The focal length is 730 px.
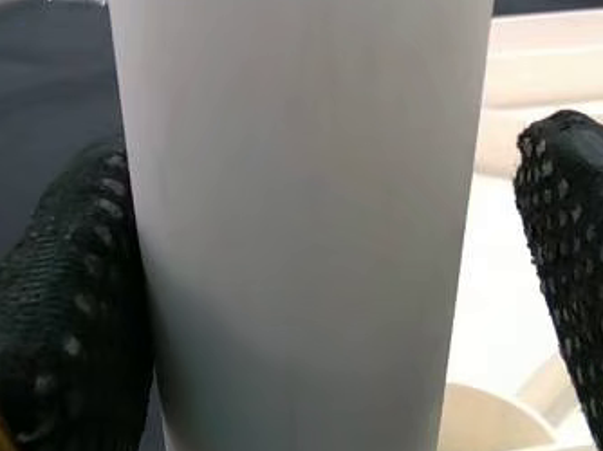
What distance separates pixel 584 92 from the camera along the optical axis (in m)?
0.372

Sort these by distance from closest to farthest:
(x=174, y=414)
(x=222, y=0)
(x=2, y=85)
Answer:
(x=222, y=0), (x=174, y=414), (x=2, y=85)

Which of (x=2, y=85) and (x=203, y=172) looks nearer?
(x=203, y=172)

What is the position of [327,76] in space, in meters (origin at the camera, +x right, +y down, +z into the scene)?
(0.002, -0.013, 0.062)

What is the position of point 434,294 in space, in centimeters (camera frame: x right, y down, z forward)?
(1.4, 0.7, 7.9)

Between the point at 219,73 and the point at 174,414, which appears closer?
the point at 219,73

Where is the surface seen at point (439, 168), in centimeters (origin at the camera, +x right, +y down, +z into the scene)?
(1.3, -0.6, 7.1)

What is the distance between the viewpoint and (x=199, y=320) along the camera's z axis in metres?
0.075

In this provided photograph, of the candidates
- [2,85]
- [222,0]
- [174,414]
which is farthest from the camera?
[2,85]

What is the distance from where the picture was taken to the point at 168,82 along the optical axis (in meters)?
0.065

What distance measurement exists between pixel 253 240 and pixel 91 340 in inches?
0.67

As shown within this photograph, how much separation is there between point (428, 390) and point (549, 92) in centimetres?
31.6

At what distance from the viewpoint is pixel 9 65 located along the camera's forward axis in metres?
0.428

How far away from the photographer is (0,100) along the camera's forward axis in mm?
392

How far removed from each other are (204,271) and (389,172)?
20 mm

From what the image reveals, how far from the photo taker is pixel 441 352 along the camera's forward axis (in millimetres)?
86

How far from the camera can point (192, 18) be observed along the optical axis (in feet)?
0.201

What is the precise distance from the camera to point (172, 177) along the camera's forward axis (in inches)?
2.71

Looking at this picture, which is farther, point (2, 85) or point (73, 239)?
point (2, 85)

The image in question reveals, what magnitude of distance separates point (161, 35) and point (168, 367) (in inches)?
1.47

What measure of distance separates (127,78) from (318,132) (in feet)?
0.065

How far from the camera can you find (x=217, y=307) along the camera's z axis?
0.240 feet

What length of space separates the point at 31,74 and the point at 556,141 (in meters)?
0.388
